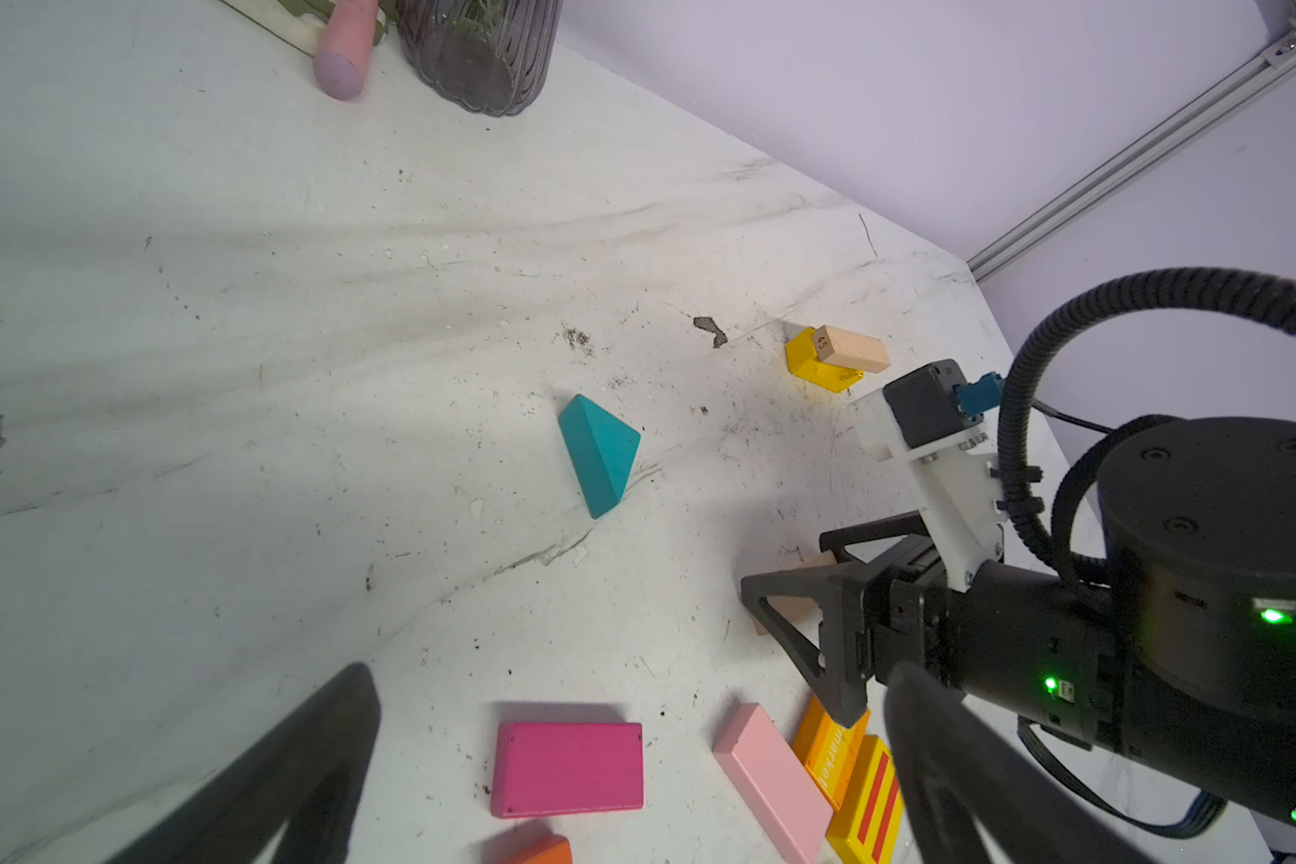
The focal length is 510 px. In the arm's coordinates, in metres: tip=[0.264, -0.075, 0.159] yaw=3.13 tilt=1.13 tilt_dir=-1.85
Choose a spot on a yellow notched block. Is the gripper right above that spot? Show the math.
Yellow notched block: at (827, 746)
Where the gripper would land: (451, 742)
Error right in the picture ≈ 0.190 m
Error up in the picture ≈ -0.001 m
Picture right, in the arm's axes = (cos(yaw), sin(yaw)) = (cos(3.13), sin(3.13)) = (-1.000, 0.012)
Picture up, in the arm's axes = (-sin(yaw), cos(yaw)) = (-0.012, -1.000)
Move = error right · picture right + error up · picture up = 0.190 · (-1.000, 0.012) + (-0.001) · (-0.012, -1.000) = (-0.190, 0.003) m
New position = tip + move = (0.264, -0.075) + (-0.190, 0.003) = (0.074, -0.072) m
Length of the move = √((-0.190)² + 0.003²) = 0.190 m
Lined up (within 0.02 m)? 0.190 ≥ 0.02, so no
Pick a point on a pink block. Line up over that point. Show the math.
Pink block: at (567, 768)
Where the gripper would land: (451, 742)
Error right in the picture ≈ 0.043 m
Error up in the picture ≈ -0.009 m
Picture right, in the arm's axes = (cos(yaw), sin(yaw)) = (cos(3.13), sin(3.13)) = (-1.000, 0.012)
Picture up, in the arm's axes = (-sin(yaw), cos(yaw)) = (-0.012, -1.000)
Move = error right · picture right + error up · picture up = 0.043 · (-1.000, 0.012) + (-0.009) · (-0.012, -1.000) = (-0.043, 0.010) m
New position = tip + move = (0.264, -0.075) + (-0.043, 0.010) = (0.221, -0.065) m
Length of the move = √((-0.043)² + 0.010²) = 0.044 m
Lined up to begin with (within 0.02 m)? 0.044 ≥ 0.02, so no
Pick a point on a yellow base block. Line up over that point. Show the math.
Yellow base block: at (862, 837)
Where the gripper would land: (451, 742)
Error right in the picture ≈ 0.203 m
Error up in the picture ≈ -0.037 m
Picture right, in the arm's axes = (cos(yaw), sin(yaw)) = (cos(3.13), sin(3.13)) = (-1.000, 0.012)
Picture up, in the arm's axes = (-sin(yaw), cos(yaw)) = (-0.012, -1.000)
Move = error right · picture right + error up · picture up = 0.203 · (-1.000, 0.012) + (-0.037) · (-0.012, -1.000) = (-0.203, 0.039) m
New position = tip + move = (0.264, -0.075) + (-0.203, 0.039) = (0.061, -0.036) m
Length of the move = √((-0.203)² + 0.039²) = 0.207 m
Lined up to begin with (within 0.02 m)? 0.207 ≥ 0.02, so no
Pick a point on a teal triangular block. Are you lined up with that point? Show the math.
Teal triangular block: at (601, 442)
Where the gripper would land: (451, 742)
Error right in the picture ≈ 0.045 m
Error up in the picture ≈ 0.122 m
Picture right, in the arm's axes = (cos(yaw), sin(yaw)) = (cos(3.13), sin(3.13)) = (-1.000, 0.012)
Picture up, in the arm's axes = (-sin(yaw), cos(yaw)) = (-0.012, -1.000)
Move = error right · picture right + error up · picture up = 0.045 · (-1.000, 0.012) + 0.122 · (-0.012, -1.000) = (-0.046, -0.121) m
New position = tip + move = (0.264, -0.075) + (-0.046, -0.121) = (0.218, -0.196) m
Length of the move = √((-0.046)² + (-0.121)²) = 0.129 m
Lined up (within 0.02 m)? 0.129 ≥ 0.02, so no
